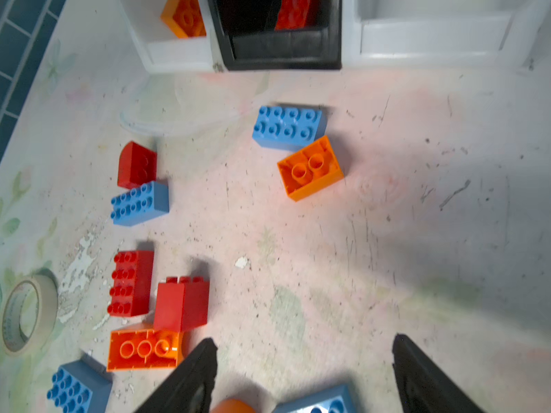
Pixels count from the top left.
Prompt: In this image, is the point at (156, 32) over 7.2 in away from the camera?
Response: yes

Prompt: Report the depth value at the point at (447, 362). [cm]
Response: 14.4 cm

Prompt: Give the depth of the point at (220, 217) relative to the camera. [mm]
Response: 251 mm

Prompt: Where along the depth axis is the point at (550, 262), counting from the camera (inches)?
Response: 5.2 in

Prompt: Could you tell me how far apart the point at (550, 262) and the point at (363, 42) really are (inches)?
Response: 7.6 in

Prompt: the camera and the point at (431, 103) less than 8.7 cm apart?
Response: no

